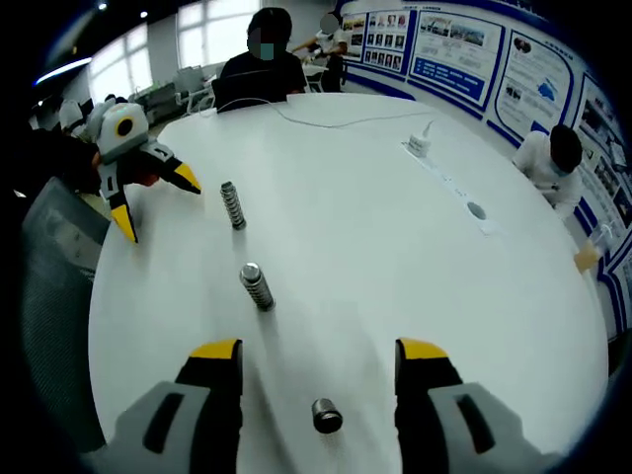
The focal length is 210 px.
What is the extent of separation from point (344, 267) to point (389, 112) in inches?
23.40

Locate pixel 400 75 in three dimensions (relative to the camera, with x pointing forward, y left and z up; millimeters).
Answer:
(1934, -1074, 2237)

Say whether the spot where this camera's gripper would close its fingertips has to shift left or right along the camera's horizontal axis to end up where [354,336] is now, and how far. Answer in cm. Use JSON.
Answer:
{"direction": "right", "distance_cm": 2.5}

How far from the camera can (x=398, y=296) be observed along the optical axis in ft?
0.60

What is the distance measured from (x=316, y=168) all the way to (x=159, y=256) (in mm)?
248

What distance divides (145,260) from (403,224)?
31.9 cm

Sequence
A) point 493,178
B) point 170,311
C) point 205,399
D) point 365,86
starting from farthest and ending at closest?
1. point 365,86
2. point 493,178
3. point 170,311
4. point 205,399

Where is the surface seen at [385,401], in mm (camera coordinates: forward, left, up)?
(124, -52, -125)

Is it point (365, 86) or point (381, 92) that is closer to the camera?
point (381, 92)

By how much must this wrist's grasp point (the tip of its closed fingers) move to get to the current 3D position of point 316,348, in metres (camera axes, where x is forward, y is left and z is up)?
(0.027, 0.006, -0.022)

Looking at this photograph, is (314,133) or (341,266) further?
(314,133)

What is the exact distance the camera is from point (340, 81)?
1845 mm

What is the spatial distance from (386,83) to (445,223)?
313.8 cm

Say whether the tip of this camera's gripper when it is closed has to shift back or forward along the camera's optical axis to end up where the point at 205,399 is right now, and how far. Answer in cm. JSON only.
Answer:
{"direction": "back", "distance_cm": 7.7}

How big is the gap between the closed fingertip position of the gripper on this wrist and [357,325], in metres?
0.05

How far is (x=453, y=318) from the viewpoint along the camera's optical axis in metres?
0.17

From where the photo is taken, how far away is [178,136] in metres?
0.40

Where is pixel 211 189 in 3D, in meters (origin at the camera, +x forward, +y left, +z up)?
(0.264, 0.155, 0.079)

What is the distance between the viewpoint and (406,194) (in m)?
0.28

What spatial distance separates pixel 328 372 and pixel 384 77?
3394 millimetres

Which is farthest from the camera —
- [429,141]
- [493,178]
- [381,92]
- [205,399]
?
[381,92]

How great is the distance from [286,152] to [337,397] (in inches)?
13.56

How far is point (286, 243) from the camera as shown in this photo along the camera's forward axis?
0.698 ft

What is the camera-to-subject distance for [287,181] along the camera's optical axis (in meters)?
0.28

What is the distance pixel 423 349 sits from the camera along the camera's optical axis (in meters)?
0.08

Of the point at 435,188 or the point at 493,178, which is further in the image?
the point at 493,178

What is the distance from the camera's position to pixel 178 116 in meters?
2.67
